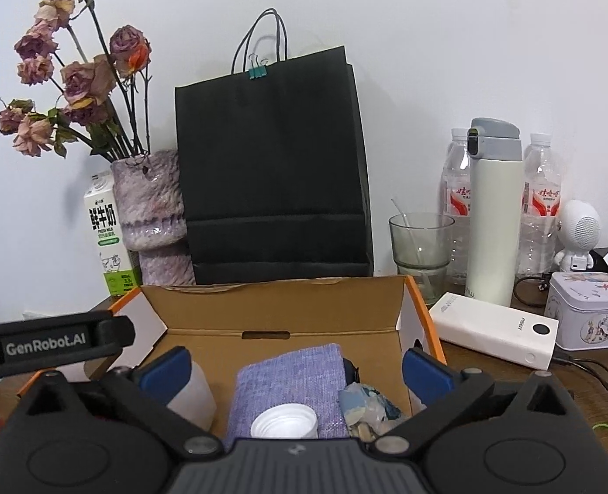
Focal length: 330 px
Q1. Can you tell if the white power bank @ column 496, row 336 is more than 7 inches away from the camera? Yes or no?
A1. Yes.

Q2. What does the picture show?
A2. A gripper marked GenRobot.AI is in front of an open cardboard box holding a purple cloth and a white lid-like object, with a black paper bag, a vase of dried-looking flowers, bottles and other items around it.

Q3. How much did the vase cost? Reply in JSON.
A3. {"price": null, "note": "The vase's price can't be told from the photo."}

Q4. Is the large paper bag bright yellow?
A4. No, the large paper bag is black.

